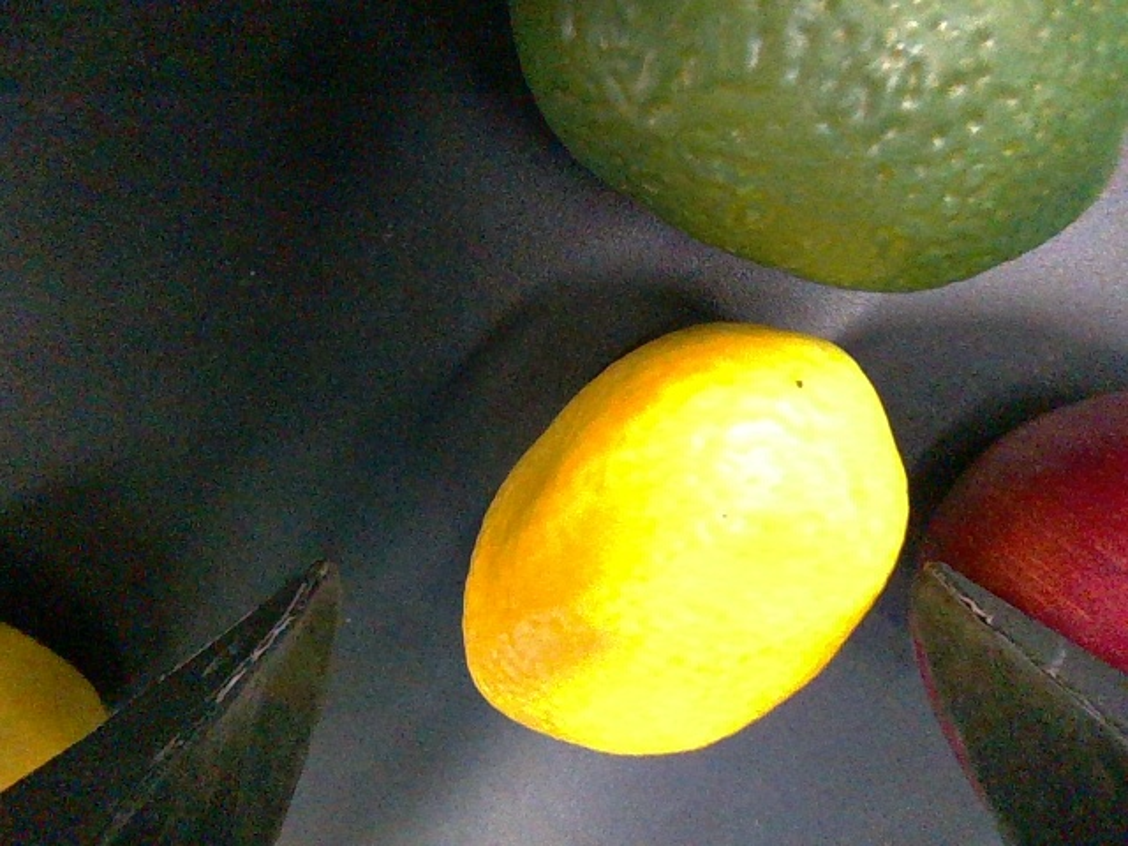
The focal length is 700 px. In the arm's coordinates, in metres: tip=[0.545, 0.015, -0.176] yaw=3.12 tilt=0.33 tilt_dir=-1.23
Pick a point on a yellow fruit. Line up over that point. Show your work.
Yellow fruit: at (36, 705)
Where the gripper would land: (619, 588)
Offset right in the image: about -0.114 m
Offset up in the image: about -0.041 m
Image right, in the arm's axes = (cos(yaw), sin(yaw)) = (cos(3.12), sin(3.12)) = (-1.000, 0.022)
Image up, in the arm's axes = (-sin(yaw), cos(yaw)) = (-0.022, -1.000)
Move = offset right * image right + offset up * image up = -0.114 * (-1.000, 0.022) + (-0.041) * (-0.022, -1.000) = (0.115, 0.038) m
Goal = tip + move = (0.545, 0.015) + (0.115, 0.038) = (0.660, 0.053) m
Length of the move = sqrt(0.115^2 + 0.038^2) = 0.121 m
Lined up to begin with (within 0.02 m)? 0.121 >= 0.02, so no
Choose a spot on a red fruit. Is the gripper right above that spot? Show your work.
Red fruit: at (1040, 529)
Where the gripper would land: (619, 588)
Offset right in the image: about 0.057 m
Offset up in the image: about 0.011 m
Image right, in the arm's axes = (cos(yaw), sin(yaw)) = (cos(3.12), sin(3.12)) = (-1.000, 0.022)
Image up, in the arm's axes = (-sin(yaw), cos(yaw)) = (-0.022, -1.000)
Move = offset right * image right + offset up * image up = 0.057 * (-1.000, 0.022) + 0.011 * (-0.022, -1.000) = (-0.057, -0.010) m
Goal = tip + move = (0.545, 0.015) + (-0.057, -0.010) = (0.488, 0.005) m
Length of the move = sqrt((-0.057)^2 + (-0.010)^2) = 0.058 m
Lined up (within 0.02 m)? 0.058 >= 0.02, so no
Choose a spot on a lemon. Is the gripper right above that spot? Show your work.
Lemon: at (688, 538)
Where the gripper would land: (619, 588)
Offset right in the image: about 0.009 m
Offset up in the image: about 0.010 m
Image right, in the arm's axes = (cos(yaw), sin(yaw)) = (cos(3.12), sin(3.12)) = (-1.000, 0.022)
Image up, in the arm's axes = (-sin(yaw), cos(yaw)) = (-0.022, -1.000)
Move = offset right * image right + offset up * image up = 0.009 * (-1.000, 0.022) + 0.010 * (-0.022, -1.000) = (-0.009, -0.010) m
Goal = tip + move = (0.545, 0.015) + (-0.009, -0.010) = (0.536, 0.005) m
Length of the move = sqrt((-0.009)^2 + (-0.010)^2) = 0.013 m
Lined up (within 0.02 m)? 0.013 < 0.02, so yes
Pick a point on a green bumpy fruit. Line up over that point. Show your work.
Green bumpy fruit: at (829, 124)
Where the gripper would land: (619, 588)
Offset right in the image: about 0.020 m
Offset up in the image: about 0.059 m
Image right, in the arm's axes = (cos(yaw), sin(yaw)) = (cos(3.12), sin(3.12)) = (-1.000, 0.022)
Image up, in the arm's axes = (-sin(yaw), cos(yaw)) = (-0.022, -1.000)
Move = offset right * image right + offset up * image up = 0.020 * (-1.000, 0.022) + 0.059 * (-0.022, -1.000) = (-0.021, -0.059) m
Goal = tip + move = (0.545, 0.015) + (-0.021, -0.059) = (0.524, -0.044) m
Length of the move = sqrt((-0.021)^2 + (-0.059)^2) = 0.063 m
Lined up to begin with (within 0.02 m)? 0.063 >= 0.02, so no
